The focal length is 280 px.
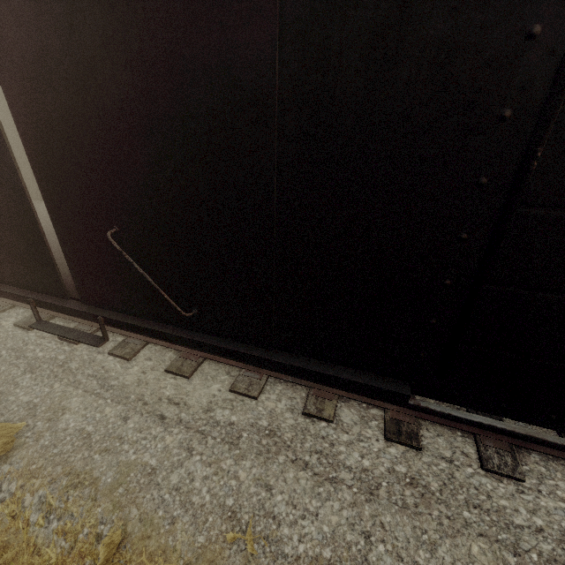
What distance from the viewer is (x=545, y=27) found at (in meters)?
1.30

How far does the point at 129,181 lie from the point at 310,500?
3.47 metres

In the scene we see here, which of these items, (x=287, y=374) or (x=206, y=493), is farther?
(x=287, y=374)

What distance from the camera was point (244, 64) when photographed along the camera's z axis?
5.65 feet

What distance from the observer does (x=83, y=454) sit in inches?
126

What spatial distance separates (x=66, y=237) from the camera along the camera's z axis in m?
2.91

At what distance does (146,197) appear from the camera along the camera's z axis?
7.82 ft

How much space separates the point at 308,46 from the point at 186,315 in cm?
227

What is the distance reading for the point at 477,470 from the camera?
302 centimetres

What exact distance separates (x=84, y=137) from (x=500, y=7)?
2.82 metres

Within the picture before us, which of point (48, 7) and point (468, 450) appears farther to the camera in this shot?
point (468, 450)

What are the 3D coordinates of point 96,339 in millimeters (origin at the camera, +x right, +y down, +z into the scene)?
(-2167, 664, 3295)

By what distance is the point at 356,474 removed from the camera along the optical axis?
303 centimetres

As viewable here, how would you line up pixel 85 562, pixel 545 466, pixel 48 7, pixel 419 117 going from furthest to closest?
pixel 545 466 → pixel 85 562 → pixel 48 7 → pixel 419 117

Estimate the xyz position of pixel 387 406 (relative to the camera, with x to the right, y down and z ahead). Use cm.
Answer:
(133, 158, 360)

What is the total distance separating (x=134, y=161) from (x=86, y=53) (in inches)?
28.5

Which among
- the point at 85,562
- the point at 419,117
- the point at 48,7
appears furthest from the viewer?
the point at 85,562

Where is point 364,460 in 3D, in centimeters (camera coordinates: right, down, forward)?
(90, 196, 311)

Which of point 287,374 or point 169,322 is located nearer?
point 169,322

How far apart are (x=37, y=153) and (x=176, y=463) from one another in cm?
338

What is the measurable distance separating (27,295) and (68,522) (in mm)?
2538

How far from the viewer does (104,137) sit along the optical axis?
2248 millimetres

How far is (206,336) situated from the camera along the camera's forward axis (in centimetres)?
289
